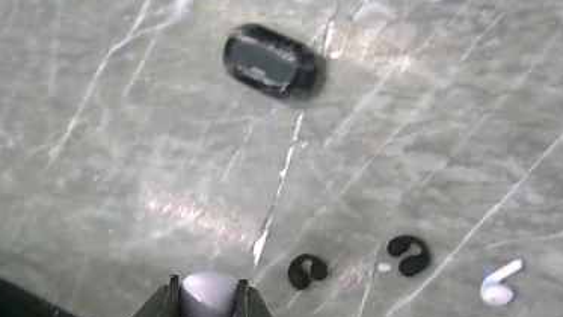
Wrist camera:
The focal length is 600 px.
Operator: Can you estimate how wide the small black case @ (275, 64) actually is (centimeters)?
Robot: Roughly 3.7 cm.
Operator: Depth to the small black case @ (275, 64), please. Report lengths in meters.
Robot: Close to 0.379 m.
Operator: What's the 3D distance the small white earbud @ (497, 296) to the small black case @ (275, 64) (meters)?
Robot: Around 0.198 m, point to point.
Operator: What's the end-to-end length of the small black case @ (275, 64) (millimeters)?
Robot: Maybe 66 mm.
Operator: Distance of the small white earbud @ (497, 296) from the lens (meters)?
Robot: Roughly 0.354 m.
